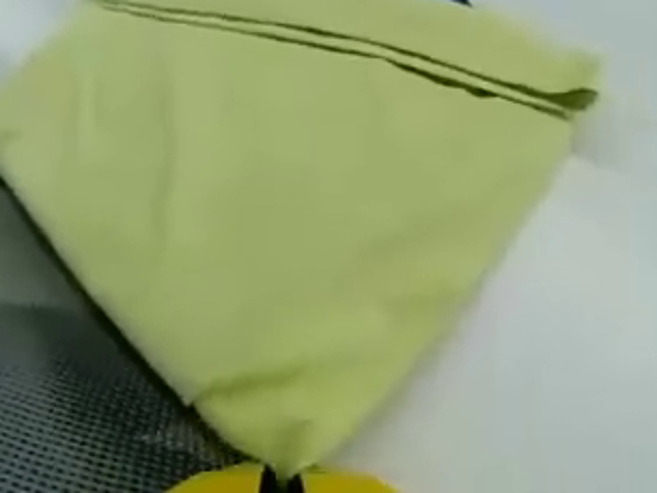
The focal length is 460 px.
Can you measure the yellow garment at (272,179) to the point at (485,233)?
A. 0.11 metres
B. 0.07 metres
C. 0.05 metres
D. 0.03 metres
-> B
How far does the point at (561,212) lie from the point of view of this shot?
A. 0.07 metres
B. 0.13 metres
C. 0.02 metres
D. 0.04 metres
-> B
What distance is the yellow garment at (272,179) from the camera at?
A. 0.61 metres
B. 0.31 metres
C. 0.15 metres
D. 1.21 metres
-> C
what is distance between the point at (561,212) and the point at (548,341)
[meters]
-> 0.04 metres
depth of the point at (548,341)
A. 0.24 metres
B. 0.12 metres
-> B
Judge whether the point at (485,233) lies more than 0.06 metres away from the camera.
A. No
B. Yes
-> B
